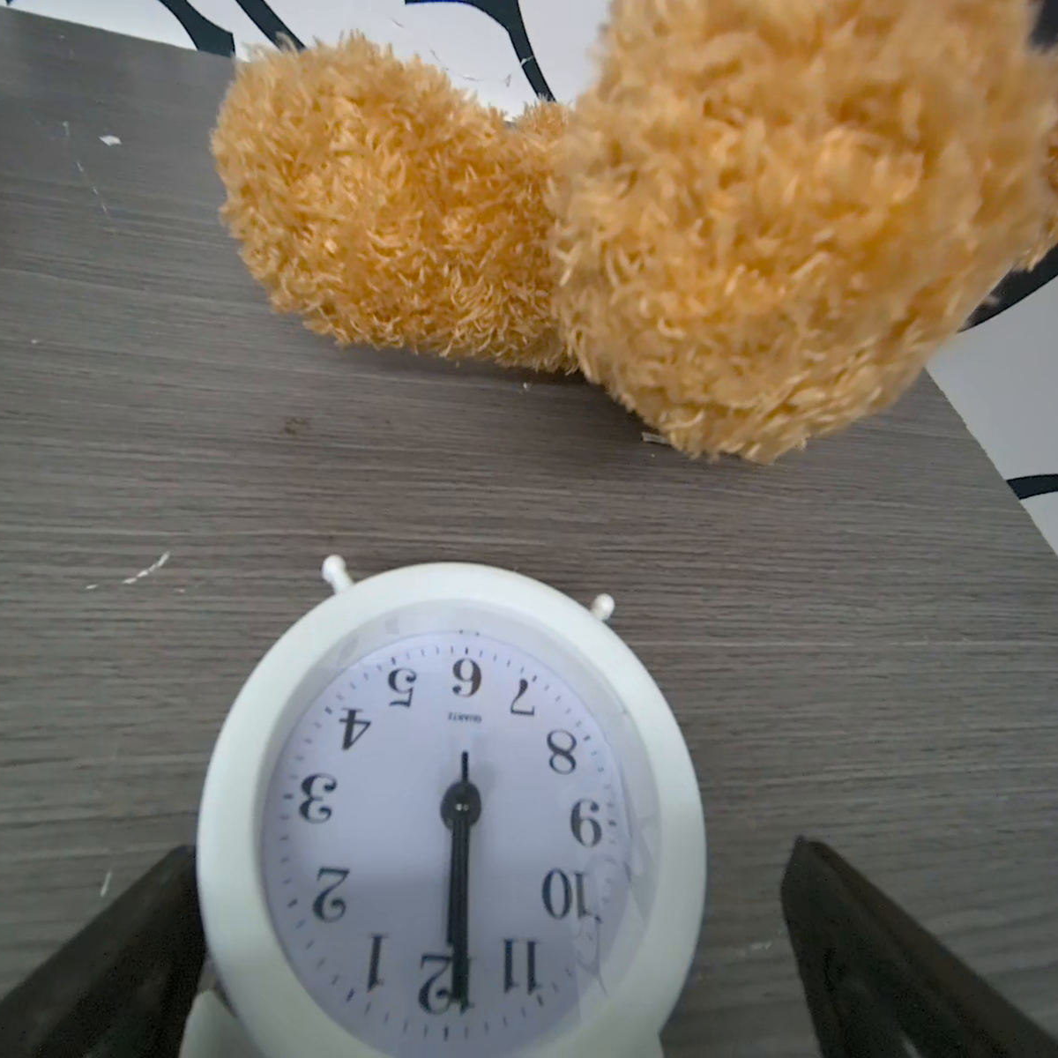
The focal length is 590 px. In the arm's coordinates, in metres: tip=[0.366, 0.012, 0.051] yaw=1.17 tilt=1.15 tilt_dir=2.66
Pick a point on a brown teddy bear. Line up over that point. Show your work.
Brown teddy bear: pixel (731, 236)
Going straight down, the gripper lands at: (489, 880)
Offset right in the image: about 0.019 m
Offset up in the image: about 0.056 m
Image right, in the arm's axes = (cos(yaw), sin(yaw)) = (cos(1.17), sin(1.17)) = (0.390, 0.921)
Image up, in the arm's axes = (-sin(yaw), cos(yaw)) = (-0.921, 0.390)
Move = offset right * image right + offset up * image up = 0.019 * (0.390, 0.921) + 0.056 * (-0.921, 0.390) = (-0.044, 0.039) m
Goal = tip + move = (0.366, 0.012) + (-0.044, 0.039) = (0.322, 0.051) m
Length of the move = sqrt((-0.044)^2 + 0.039^2) = 0.059 m
Lined up already (within 0.02 m)? 0.059 >= 0.02, so no
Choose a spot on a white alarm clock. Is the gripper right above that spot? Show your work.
White alarm clock: pixel (455, 821)
Going straight down, the gripper lands at: (489, 880)
Offset right in the image: about -0.006 m
Offset up in the image: about 0.008 m
Image right, in the arm's axes = (cos(yaw), sin(yaw)) = (cos(1.17), sin(1.17)) = (0.390, 0.921)
Image up, in the arm's axes = (-sin(yaw), cos(yaw)) = (-0.921, 0.390)
Move = offset right * image right + offset up * image up = -0.006 * (0.390, 0.921) + 0.008 * (-0.921, 0.390) = (-0.010, -0.002) m
Goal = tip + move = (0.366, 0.012) + (-0.010, -0.002) = (0.356, 0.010) m
Length of the move = sqrt((-0.010)^2 + (-0.002)^2) = 0.010 m
Lined up (within 0.02 m)? 0.010 < 0.02, so yes
